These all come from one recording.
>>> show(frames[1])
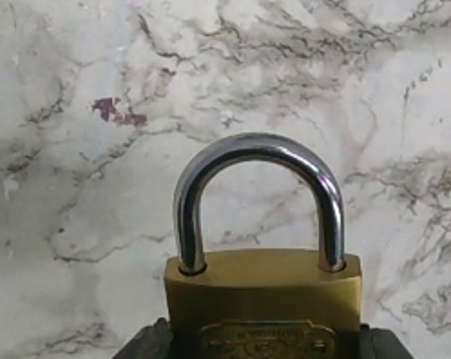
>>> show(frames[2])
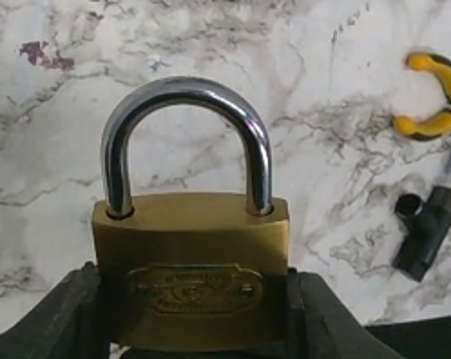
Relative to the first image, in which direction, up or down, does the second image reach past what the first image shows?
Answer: down
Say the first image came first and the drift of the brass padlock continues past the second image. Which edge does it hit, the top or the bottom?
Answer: the top
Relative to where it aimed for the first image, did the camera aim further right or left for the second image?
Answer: right
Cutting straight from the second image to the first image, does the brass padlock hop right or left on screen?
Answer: right
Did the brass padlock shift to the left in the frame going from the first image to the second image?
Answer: yes
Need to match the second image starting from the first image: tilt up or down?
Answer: down
